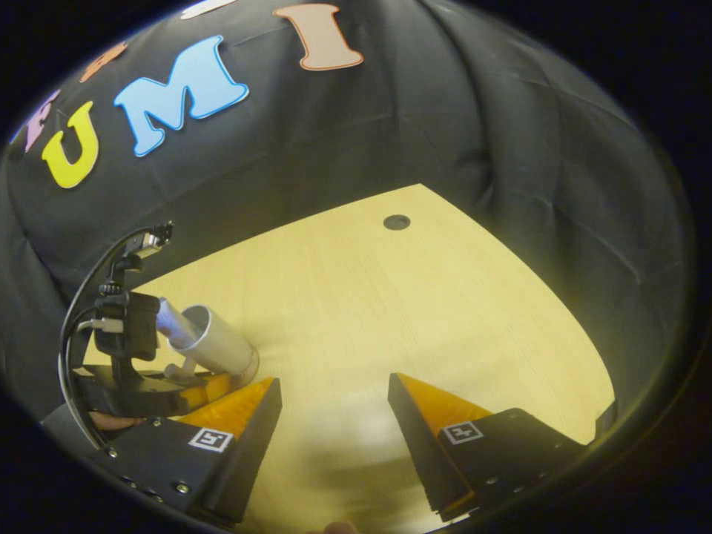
<question>Please tell me whether the surface at (x=340, y=391) or the surface at (x=309, y=107) is farther from the camera.</question>
<answer>the surface at (x=309, y=107)</answer>
<question>So how far away from us is the surface at (x=244, y=375) in this picture? No need to be exact.</question>
<answer>approximately 268 millimeters</answer>
<question>Need to know if the surface at (x=455, y=366) is further from the camera than the surface at (x=204, y=297). Return a boolean.</question>
<answer>false</answer>
